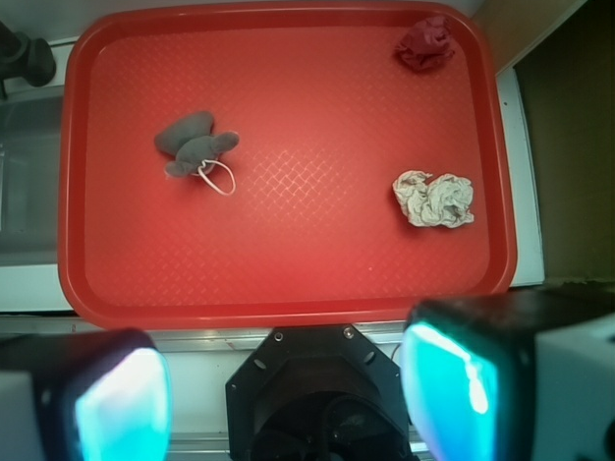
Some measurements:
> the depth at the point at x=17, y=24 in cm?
Approx. 26.2 centimeters.
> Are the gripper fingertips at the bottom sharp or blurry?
Blurry, with a bright glow
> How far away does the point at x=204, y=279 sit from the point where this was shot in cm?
Approx. 27.5 centimeters.
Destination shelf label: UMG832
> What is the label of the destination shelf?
UMG832
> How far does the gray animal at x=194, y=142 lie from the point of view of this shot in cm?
Approx. 24.1 centimeters.
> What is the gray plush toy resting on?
It is resting on the red tray.
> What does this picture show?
A view from above shows a red tray holding a small gray plush toy and two crumpled pieces of material, with parts of a gripper at the bottom edge.
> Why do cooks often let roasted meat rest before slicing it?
Resting helps the meat keep more of its juices when it is cut.
